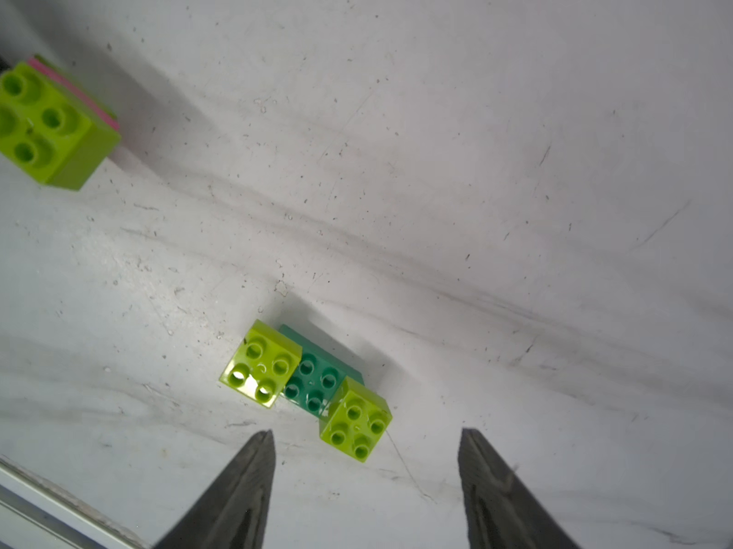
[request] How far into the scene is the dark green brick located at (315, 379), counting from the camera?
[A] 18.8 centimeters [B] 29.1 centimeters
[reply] [A] 18.8 centimeters
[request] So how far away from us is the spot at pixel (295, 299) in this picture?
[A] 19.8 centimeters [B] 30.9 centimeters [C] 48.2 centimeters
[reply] [A] 19.8 centimeters
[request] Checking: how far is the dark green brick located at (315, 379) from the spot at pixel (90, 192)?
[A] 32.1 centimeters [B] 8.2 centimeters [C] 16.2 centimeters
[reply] [C] 16.2 centimeters
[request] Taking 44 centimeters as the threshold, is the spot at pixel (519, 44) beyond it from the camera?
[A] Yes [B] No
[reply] [B] No
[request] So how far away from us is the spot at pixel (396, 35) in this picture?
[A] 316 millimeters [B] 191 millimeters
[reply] [B] 191 millimeters
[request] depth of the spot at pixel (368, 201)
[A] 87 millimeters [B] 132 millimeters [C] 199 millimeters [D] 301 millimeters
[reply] [C] 199 millimeters
